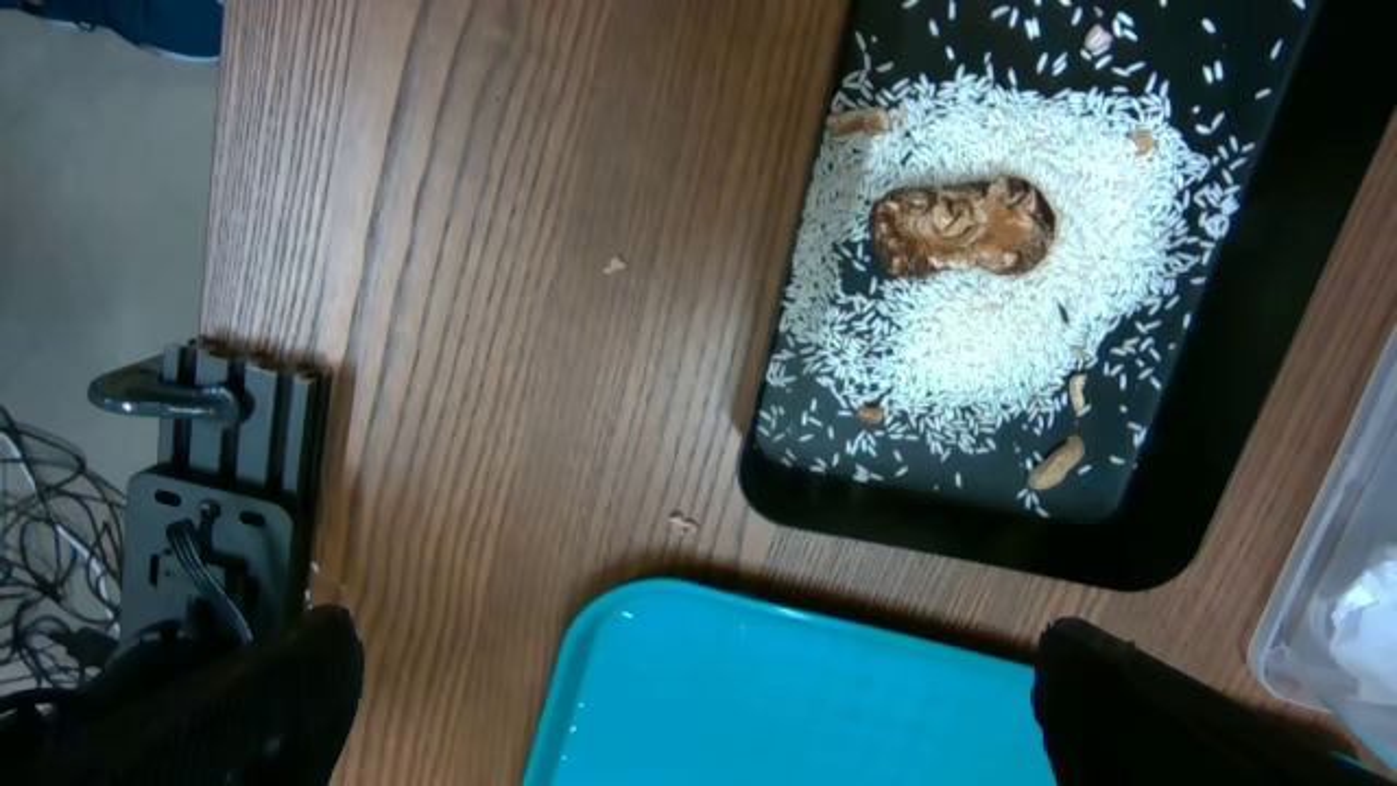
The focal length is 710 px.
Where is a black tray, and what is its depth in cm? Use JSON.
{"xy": [1245, 328], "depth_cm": 27.8}
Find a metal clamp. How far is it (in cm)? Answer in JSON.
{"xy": [164, 394], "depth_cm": 28.2}
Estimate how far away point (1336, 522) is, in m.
0.31
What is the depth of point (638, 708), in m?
0.35
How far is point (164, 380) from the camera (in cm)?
28.5
